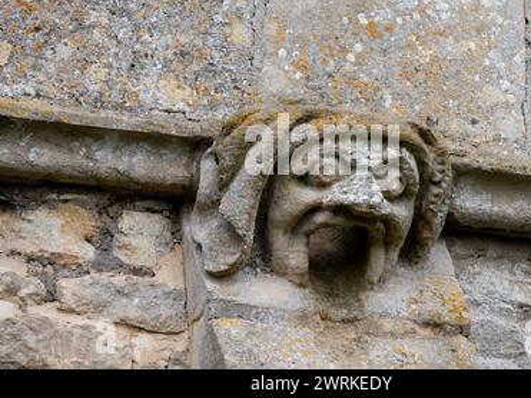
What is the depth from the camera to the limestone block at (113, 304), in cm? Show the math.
Edges: (56, 282), (185, 313)
Physical size parallel to the image plane ≈ 27.1 cm
Apparent size = √((185 − 56)² + (313 − 282)²) = 133 px
Focal length ≈ 2530 px
Distance from the camera = focal length × physical size / apparent size = 2530 × 27.1 / 133 = 515.5 cm
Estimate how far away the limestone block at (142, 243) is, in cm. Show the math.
Edges: (112, 241), (173, 241)
Physical size parallel to the image plane ≈ 13.0 cm
Apparent size = 173 − 112 = 61 px
Distance from the camera = focal length × physical size / apparent size = 2530 × 13.0 / 61 = 539.2 cm
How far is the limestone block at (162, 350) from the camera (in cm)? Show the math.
Edges: (131, 351), (187, 351)
Physical size parallel to the image plane ≈ 11.3 cm
Apparent size = 187 − 131 = 56 px
Distance from the camera = focal length × physical size / apparent size = 2530 × 11.3 / 56 = 510.5 cm
